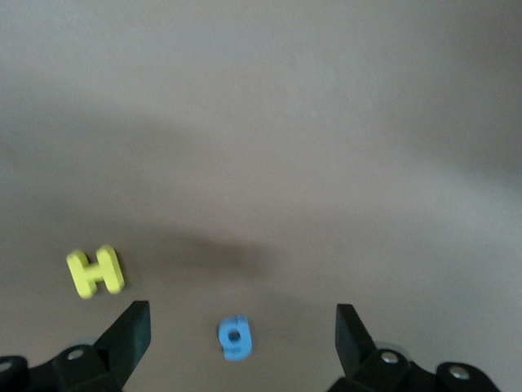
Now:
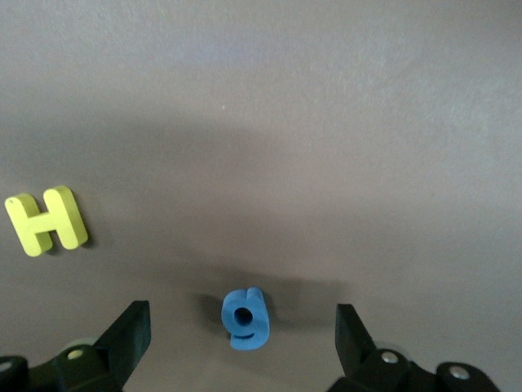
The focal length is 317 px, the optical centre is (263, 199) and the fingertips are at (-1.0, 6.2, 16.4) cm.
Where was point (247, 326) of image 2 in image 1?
[236, 343]
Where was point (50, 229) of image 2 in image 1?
[99, 279]
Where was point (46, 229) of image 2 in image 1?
[97, 278]
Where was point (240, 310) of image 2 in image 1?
[231, 332]
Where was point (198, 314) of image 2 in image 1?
[202, 334]
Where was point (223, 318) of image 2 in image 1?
[220, 338]
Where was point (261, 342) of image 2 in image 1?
[246, 354]
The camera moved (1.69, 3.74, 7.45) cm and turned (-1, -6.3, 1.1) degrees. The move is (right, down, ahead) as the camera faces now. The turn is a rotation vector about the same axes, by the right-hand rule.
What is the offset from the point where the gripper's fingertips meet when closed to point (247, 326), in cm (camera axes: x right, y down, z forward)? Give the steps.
In image 1: (236, 343)
Lens distortion: small
With the camera's turn undone = (236, 343) rotated by (1, 6.3, -1.1) degrees = (274, 336)
Disparity in x = 274 - 247 = 27 px
Pixels from centre = 274 - 263 = 11 px
Depth = (focal length * move right - pixels from centre * move ahead) / disparity = (317 * 1.69 - 11 * 7.45) / 27 = (535.73 - 81.95) / 27 = 453.78 / 27 = 16.8 cm
Right of the camera = (x - centre x) * depth / focal length = (247 - 263) * 16.8 / 317 = -0.8 cm
Down from the camera = (y - centre y) * depth / focal length = (326 - 199) * 16.8 / 317 = 6.7 cm
Offset = (right, down, depth) - fingertips = (-0.8, 6.7, 16.8) - (-1.0, 6.2, 16.4) = (0.2, 0.5, 0.4) cm
Between the fingers? yes
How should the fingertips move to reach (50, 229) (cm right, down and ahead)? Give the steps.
In image 1: (99, 279)
Lens distortion: small
With the camera's turn undone = (99, 279) rotated by (1, 6.3, -1.1) degrees = (143, 272)
Disparity in x = 143 - 50 = 93 px
Pixels from centre = 143 - 263 = -120 px
Depth = (focal length * move right - pixels from centre * move ahead) / disparity = (317 * 1.69 - (-120) * 7.45) / 93 = (535.73 - (-894)) / 93 = 1429.73 / 93 = 15.4 cm
Right of the camera ~ -10.5 cm
Down from the camera ~ 1.5 cm
Offset = (right, down, depth) - fingertips = (-10.5, 1.5, 15.4) - (-1.0, 6.2, 16.4) = (-9.5, -4.7, -1.0) cm
Between the fingers? no
